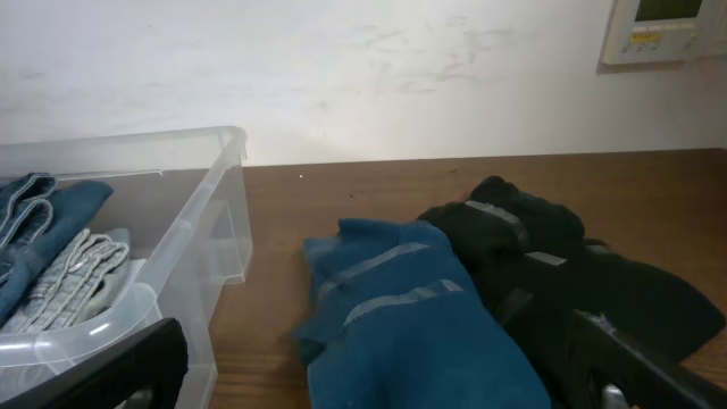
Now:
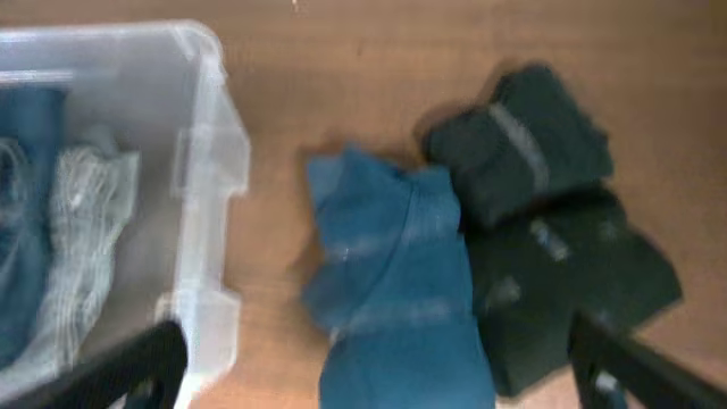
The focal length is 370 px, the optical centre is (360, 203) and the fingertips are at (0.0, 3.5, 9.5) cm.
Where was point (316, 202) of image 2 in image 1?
[315, 262]
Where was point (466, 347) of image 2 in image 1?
[480, 316]
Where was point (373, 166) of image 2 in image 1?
[368, 222]
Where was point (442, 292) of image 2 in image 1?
[441, 278]
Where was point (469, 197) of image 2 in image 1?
[459, 244]
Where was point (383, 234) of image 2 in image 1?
[378, 255]
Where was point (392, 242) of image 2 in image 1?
[387, 257]
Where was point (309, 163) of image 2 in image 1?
[308, 242]
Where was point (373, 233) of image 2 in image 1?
[368, 257]
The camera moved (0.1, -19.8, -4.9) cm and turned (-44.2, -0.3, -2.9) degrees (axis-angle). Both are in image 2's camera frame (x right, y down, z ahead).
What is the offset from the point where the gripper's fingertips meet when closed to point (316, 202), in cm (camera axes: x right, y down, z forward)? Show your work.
In image 1: (315, 262)
Lens distortion: small
With the camera's turn undone = (315, 262) rotated by (44.2, 0.3, 2.9) degrees = (313, -60)
Shift in y = -60 − 202 = -262 px
Pixels from centre = -60 − 203 = -263 px
Depth = (focal length × move down − pixels from centre × move ahead) / shift = (370 × (-19.8) − (-263) × (-4.9)) / (-262) = (-7326 − 1288.7) / (-262) = -8614.7 / (-262) = 32.9 cm
Right of the camera = (x − centre x) × depth / focal length = (316 − 360) × 32.9 / 370 = -3.9 cm
Down from the camera = (y − centre y) × depth / focal length = (202 − 203) × 32.9 / 370 = -0.1 cm
From the fingertips = (right, down, depth) − fingertips = (-3.9, -0.1, 32.9) − (0.0, 3.5, 9.5) = (-3.9, -3.6, 23.4) cm
Is that point where the fingertips would close? no
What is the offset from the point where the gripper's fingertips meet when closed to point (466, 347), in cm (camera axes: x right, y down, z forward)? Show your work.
In image 1: (480, 316)
Lens distortion: small
With the camera's turn undone = (480, 316) rotated by (44.2, 0.3, 2.9) degrees = (492, 20)
Shift in y = 20 − 347 = -327 px
Pixels from centre = 20 − 203 = -183 px
Depth = (focal length × move down − pixels from centre × move ahead) / shift = (370 × (-19.8) − (-183) × (-4.9)) / (-327) = (-7326 − 896.7) / (-327) = -8222.7 / (-327) = 25.1 cm
Right of the camera = (x − centre x) × depth / focal length = (466 − 360) × 25.1 / 370 = 7.2 cm
Down from the camera = (y − centre y) × depth / focal length = (347 − 203) × 25.1 / 370 = 9.8 cm
From the fingertips = (right, down, depth) − fingertips = (7.2, 9.8, 25.1) − (0.0, 3.5, 9.5) = (7.2, 6.3, 15.6) cm
Is that point where the fingertips would close? no
